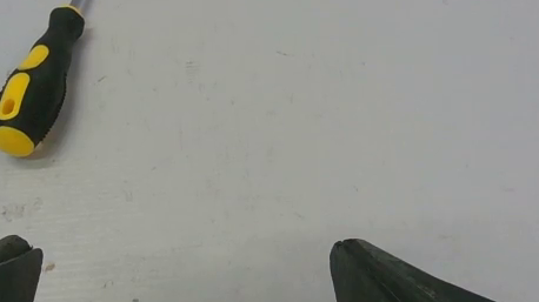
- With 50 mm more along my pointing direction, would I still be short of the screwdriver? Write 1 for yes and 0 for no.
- 1
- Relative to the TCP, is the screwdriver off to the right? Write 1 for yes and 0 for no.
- 0
